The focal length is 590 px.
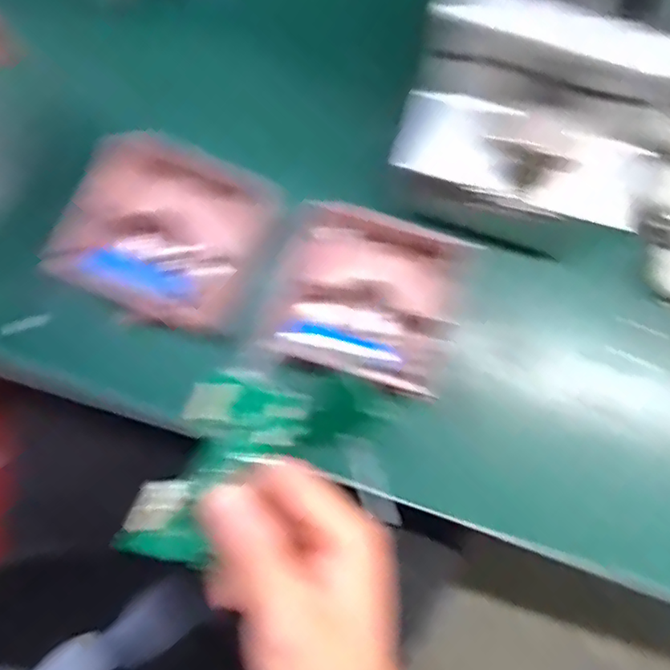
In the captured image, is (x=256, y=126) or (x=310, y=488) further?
(x=256, y=126)

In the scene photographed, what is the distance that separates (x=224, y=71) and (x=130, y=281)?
0.272 meters

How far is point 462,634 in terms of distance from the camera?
838mm

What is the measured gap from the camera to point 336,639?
270 millimetres

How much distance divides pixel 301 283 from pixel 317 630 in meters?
0.198

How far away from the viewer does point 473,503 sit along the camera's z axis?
1.600 ft

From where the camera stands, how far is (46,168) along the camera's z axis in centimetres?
49.0

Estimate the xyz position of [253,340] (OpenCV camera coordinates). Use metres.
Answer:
(-0.054, 0.003, 0.393)

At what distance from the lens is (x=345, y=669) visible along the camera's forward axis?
0.885 feet

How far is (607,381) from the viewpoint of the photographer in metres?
0.464

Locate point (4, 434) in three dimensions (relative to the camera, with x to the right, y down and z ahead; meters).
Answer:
(-0.602, 0.178, 1.113)

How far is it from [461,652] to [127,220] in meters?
0.737

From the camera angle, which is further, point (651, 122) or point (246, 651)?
point (651, 122)

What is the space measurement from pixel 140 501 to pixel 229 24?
439 millimetres

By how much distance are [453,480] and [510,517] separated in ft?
0.170

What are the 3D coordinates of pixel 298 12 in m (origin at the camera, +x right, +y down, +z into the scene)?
(-0.037, -0.324, 0.564)

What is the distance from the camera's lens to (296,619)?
10.59 inches

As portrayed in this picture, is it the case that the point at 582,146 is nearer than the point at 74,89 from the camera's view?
Yes

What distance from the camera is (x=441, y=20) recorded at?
0.294 metres

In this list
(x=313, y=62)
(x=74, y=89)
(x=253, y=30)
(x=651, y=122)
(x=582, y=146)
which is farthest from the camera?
(x=313, y=62)

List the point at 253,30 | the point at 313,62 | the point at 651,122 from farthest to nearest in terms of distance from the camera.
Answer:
the point at 313,62 > the point at 253,30 > the point at 651,122

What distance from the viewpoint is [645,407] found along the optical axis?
17.82 inches

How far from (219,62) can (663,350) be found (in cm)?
46.7
